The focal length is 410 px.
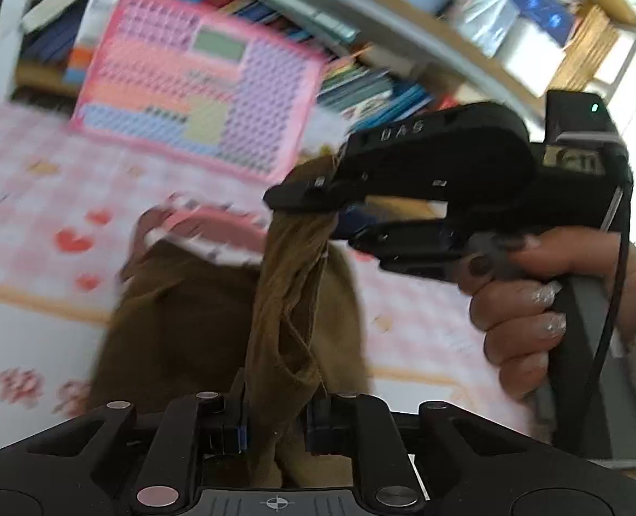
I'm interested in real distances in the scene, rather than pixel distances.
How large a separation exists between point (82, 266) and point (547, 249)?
311 mm

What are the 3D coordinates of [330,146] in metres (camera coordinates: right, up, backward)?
(0.021, 0.176, -0.625)

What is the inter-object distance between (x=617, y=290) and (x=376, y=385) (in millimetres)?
237

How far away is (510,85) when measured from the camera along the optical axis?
0.57 m

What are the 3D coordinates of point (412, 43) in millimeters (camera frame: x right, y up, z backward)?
(177, 388, -653)

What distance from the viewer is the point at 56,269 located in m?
0.26

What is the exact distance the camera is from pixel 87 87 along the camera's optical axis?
1.381 ft

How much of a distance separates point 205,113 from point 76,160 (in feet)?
0.60

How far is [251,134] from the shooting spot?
533mm

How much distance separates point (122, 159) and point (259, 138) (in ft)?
0.62

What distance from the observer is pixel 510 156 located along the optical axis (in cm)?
16.0

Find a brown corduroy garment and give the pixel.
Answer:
(190, 322)

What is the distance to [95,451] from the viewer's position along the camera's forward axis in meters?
0.06

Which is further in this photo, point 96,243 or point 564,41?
point 564,41

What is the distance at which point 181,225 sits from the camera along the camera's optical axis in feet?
1.27

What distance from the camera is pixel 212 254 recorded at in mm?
377

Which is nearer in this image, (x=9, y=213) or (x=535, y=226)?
(x=535, y=226)

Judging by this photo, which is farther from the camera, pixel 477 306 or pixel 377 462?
pixel 477 306
